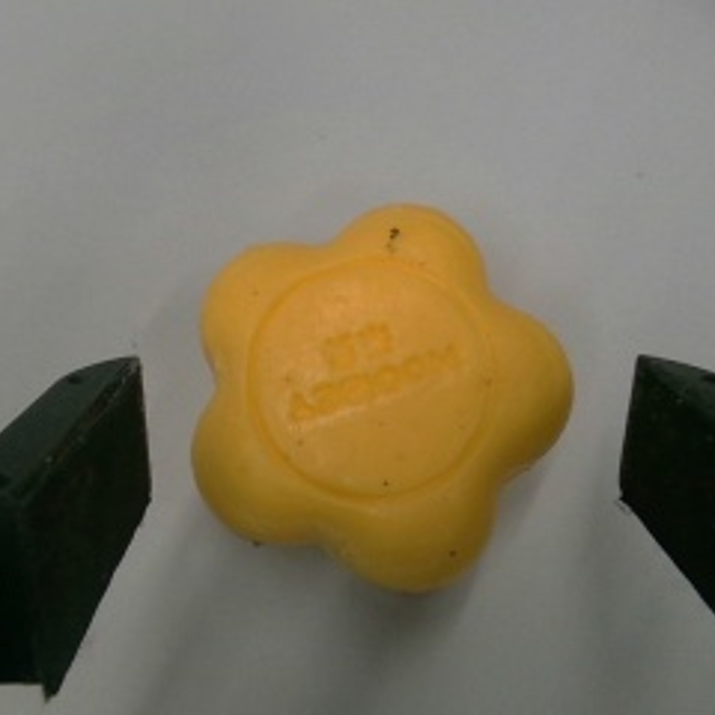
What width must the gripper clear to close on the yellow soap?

approximately 56 mm

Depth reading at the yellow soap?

approximately 99 mm

